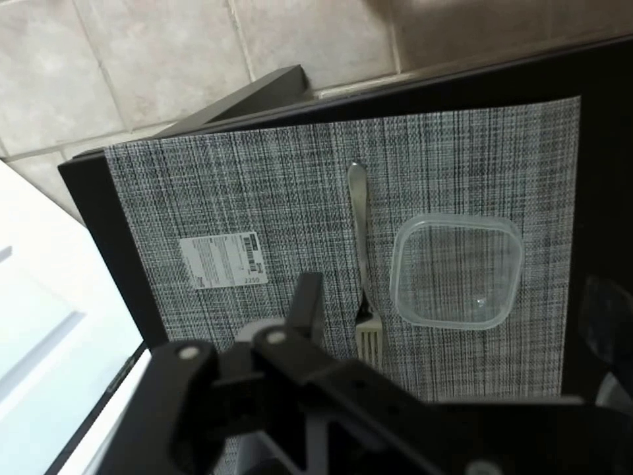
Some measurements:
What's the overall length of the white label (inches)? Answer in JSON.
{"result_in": 2.4}
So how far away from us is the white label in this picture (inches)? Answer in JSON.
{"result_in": 14.7}
